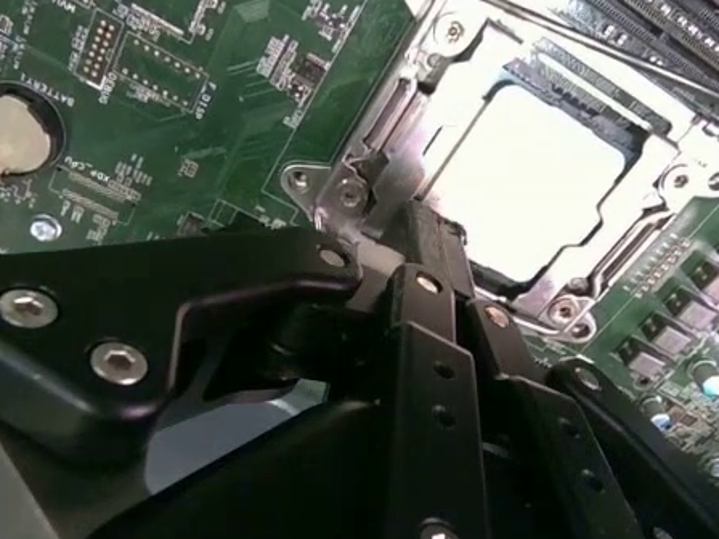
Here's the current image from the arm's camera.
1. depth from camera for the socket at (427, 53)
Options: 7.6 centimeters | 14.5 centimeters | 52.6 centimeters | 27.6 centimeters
14.5 centimeters
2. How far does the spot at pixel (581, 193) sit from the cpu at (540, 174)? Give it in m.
0.013 meters
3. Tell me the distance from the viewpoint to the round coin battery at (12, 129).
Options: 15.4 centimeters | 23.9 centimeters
15.4 centimeters
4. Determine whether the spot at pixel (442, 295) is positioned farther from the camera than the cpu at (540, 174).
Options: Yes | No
No
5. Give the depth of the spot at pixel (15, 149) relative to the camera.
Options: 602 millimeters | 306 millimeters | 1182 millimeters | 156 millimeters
156 millimeters
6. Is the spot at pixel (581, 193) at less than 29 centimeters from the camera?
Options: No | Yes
Yes
